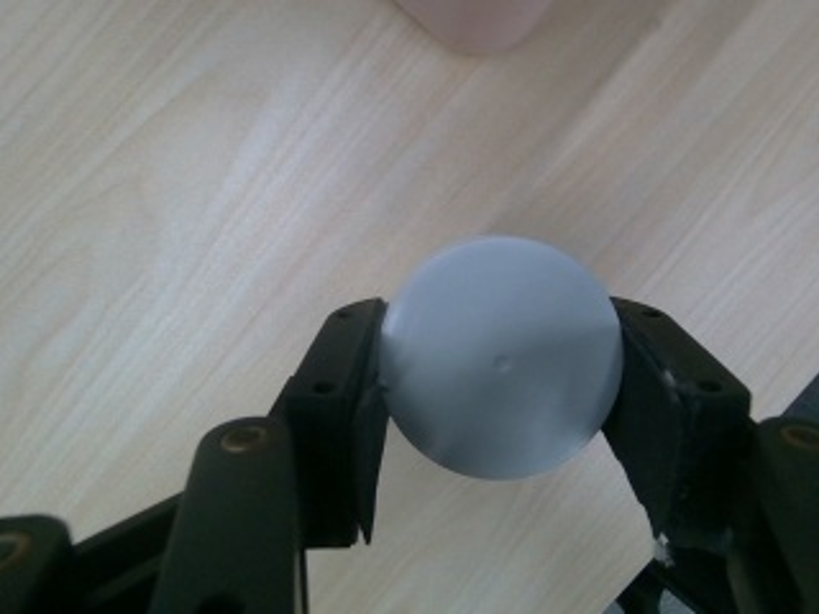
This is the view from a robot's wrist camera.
the round grey flat-topped container located at (502, 326) breadth (inches):
1.6
nearer of the round grey flat-topped container located at (502, 326) and the bottle located at (479, 26):
round grey flat-topped container
